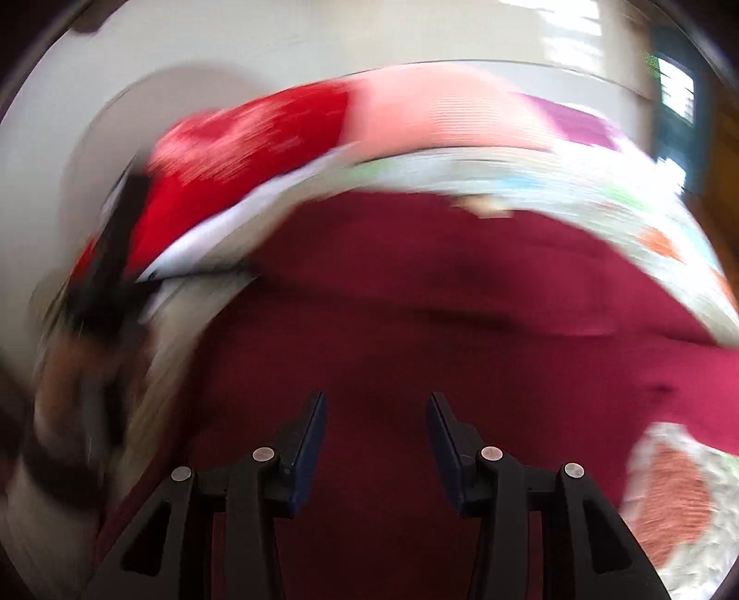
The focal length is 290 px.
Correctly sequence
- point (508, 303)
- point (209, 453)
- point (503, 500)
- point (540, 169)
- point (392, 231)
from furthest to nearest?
1. point (540, 169)
2. point (392, 231)
3. point (508, 303)
4. point (209, 453)
5. point (503, 500)

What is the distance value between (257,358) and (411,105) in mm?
488

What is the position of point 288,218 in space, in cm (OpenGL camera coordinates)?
(-10.5, 14.0, -33.5)

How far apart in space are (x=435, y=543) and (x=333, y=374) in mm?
122

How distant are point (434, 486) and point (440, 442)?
0.06 meters

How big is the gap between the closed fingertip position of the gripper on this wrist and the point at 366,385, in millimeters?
48

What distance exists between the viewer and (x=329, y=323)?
0.22 m

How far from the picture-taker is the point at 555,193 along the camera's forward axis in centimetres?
29.1

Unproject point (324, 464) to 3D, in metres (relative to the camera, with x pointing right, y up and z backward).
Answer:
(-0.026, -0.077, -0.146)

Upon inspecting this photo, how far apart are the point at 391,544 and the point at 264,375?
142mm

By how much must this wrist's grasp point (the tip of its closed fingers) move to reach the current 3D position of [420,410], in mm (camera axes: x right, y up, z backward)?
(27, -11, -29)

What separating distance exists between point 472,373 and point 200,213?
55.8 centimetres

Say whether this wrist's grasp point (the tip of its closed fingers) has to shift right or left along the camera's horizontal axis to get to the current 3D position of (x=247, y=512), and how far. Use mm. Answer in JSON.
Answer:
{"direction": "left", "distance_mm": 29}

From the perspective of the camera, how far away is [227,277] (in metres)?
0.33

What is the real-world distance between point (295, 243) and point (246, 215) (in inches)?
9.08

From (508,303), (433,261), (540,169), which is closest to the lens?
(508,303)

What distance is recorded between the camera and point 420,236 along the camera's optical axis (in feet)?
0.89

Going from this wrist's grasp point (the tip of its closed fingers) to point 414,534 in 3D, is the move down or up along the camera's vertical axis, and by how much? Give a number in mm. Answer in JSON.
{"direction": "down", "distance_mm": 65}

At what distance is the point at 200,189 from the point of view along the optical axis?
42.9 cm

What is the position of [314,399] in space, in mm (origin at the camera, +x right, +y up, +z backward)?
(-22, -28, -107)

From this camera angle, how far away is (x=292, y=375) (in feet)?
0.63

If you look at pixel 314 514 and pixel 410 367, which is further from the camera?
pixel 410 367

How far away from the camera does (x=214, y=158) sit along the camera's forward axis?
0.43 metres

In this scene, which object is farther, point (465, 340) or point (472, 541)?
point (465, 340)

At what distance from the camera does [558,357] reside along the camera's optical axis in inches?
6.14

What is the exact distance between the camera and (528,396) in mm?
146

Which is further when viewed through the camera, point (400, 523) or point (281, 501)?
point (400, 523)
